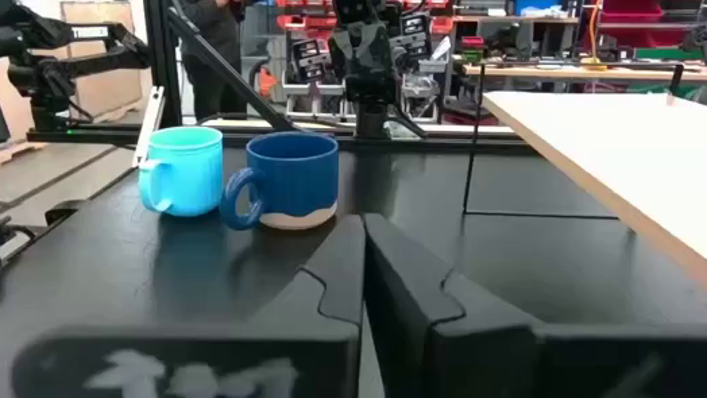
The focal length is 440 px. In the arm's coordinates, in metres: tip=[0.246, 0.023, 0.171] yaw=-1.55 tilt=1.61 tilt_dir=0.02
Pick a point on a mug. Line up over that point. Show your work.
Mug: at (290, 173)
Where the gripper would land: below the picture
Error right in the picture ≈ -0.039 m
Error up in the picture ≈ 0.337 m
Picture right, in the arm's axes = (cos(yaw), sin(yaw)) = (cos(-1.55), sin(-1.55)) = (0.021, -1.000)
Picture up, in the arm's axes = (-sin(yaw), cos(yaw)) = (1.000, 0.021)
Move = error right · picture right + error up · picture up = -0.039 · (0.021, -1.000) + 0.337 · (1.000, 0.021) = (0.336, 0.046) m
Goal = tip + move = (0.246, 0.023) + (0.336, 0.046) = (0.582, 0.069) m
Distance to move = √(0.336² + 0.046²) = 0.339 m
Lined up to begin with (within 0.02 m)? 0.339 ≥ 0.02, so no
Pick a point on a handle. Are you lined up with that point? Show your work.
Handle: at (248, 176)
Where the gripper would land: below the picture
Error right in the picture ≈ -0.081 m
Error up in the picture ≈ 0.327 m
Picture right, in the arm's axes = (cos(yaw), sin(yaw)) = (cos(-1.55), sin(-1.55)) = (0.021, -1.000)
Picture up, in the arm's axes = (-sin(yaw), cos(yaw)) = (1.000, 0.021)
Move = error right · picture right + error up · picture up = -0.081 · (0.021, -1.000) + 0.327 · (1.000, 0.021) = (0.325, 0.088) m
Goal = tip + move = (0.246, 0.023) + (0.325, 0.088) = (0.571, 0.111) m
Distance to move = √(0.325² + 0.088²) = 0.337 m
Lined up (within 0.02 m)? 0.337 ≥ 0.02, so no
